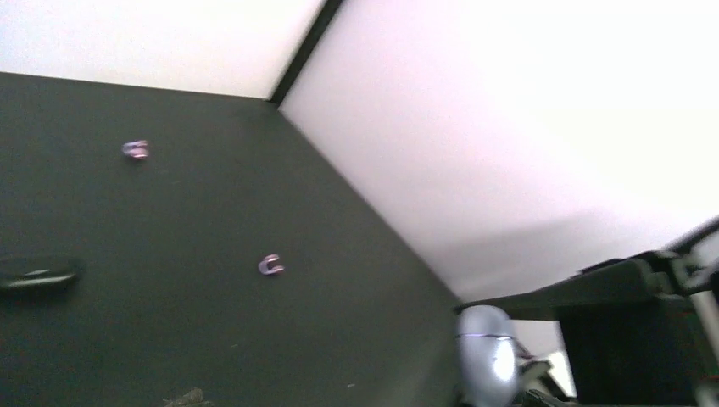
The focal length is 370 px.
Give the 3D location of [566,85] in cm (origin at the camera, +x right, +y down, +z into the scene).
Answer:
(35.8, -21.3, 64.2)

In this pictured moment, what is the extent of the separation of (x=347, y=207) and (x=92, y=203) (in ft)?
1.46

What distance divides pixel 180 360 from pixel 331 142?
0.62 m

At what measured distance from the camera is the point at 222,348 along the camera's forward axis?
39.0cm

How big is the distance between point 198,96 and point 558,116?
0.68 metres

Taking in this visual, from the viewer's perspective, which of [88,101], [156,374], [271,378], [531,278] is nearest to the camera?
[156,374]

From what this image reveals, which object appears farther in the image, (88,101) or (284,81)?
(284,81)

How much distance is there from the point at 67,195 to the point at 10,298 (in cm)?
13.7

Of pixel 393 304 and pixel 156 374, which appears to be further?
pixel 393 304

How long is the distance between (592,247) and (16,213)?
82.2cm

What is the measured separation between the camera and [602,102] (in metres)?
0.62

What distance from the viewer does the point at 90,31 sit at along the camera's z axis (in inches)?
20.60

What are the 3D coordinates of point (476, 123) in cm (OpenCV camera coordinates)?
(22.5, -16.3, 72.5)

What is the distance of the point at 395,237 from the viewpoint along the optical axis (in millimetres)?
791

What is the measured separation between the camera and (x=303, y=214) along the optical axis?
65.1 centimetres

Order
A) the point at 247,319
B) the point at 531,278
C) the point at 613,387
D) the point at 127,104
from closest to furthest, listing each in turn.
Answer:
the point at 613,387 → the point at 247,319 → the point at 127,104 → the point at 531,278

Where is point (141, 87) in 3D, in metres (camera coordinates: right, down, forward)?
(-0.382, -0.205, 0.631)

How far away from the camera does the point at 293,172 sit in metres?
0.73

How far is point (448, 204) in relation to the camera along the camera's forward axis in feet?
2.55

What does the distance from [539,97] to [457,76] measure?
159mm

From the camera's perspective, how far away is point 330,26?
84.5cm

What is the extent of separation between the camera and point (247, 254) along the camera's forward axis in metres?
0.51

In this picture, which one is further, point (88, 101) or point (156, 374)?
point (88, 101)
